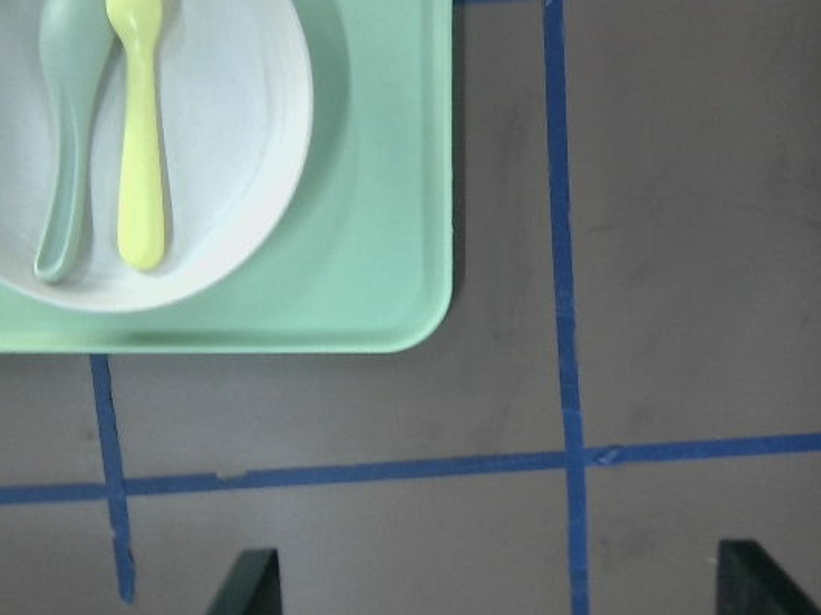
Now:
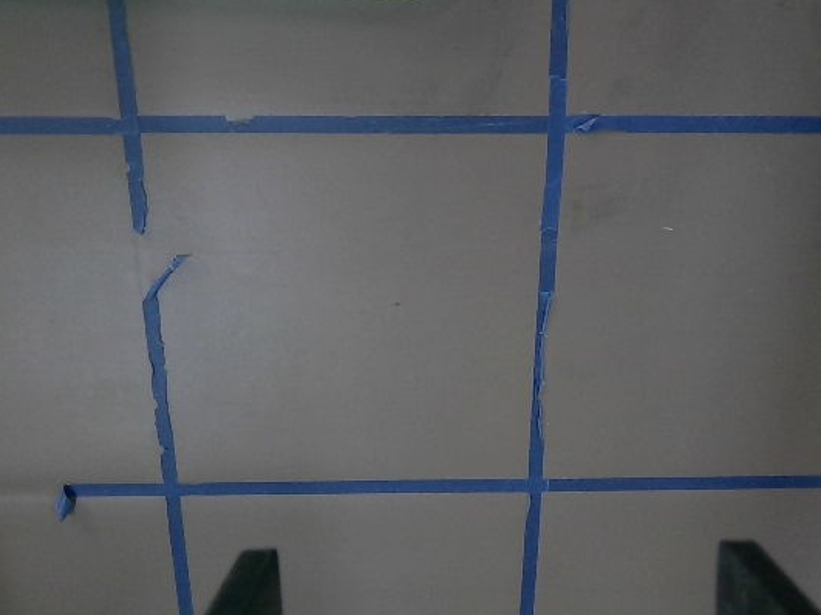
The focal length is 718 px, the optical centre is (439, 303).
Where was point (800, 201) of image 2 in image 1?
out of view
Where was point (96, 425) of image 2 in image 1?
out of view
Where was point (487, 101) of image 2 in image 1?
[497, 439]
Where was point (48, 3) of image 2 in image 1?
[32, 376]
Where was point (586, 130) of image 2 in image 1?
[608, 463]
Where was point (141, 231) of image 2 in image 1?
[128, 600]
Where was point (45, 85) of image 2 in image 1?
[27, 456]
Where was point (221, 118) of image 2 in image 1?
[212, 475]
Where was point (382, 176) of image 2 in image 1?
[388, 525]
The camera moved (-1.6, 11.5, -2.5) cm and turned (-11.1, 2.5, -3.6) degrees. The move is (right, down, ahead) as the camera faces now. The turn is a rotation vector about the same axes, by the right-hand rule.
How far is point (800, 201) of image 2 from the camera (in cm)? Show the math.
In image 1: out of view, so can't triangulate
Depth by eye: about 43.7 cm
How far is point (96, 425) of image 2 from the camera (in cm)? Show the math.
In image 1: out of view, so can't triangulate
Depth by eye: about 46.6 cm
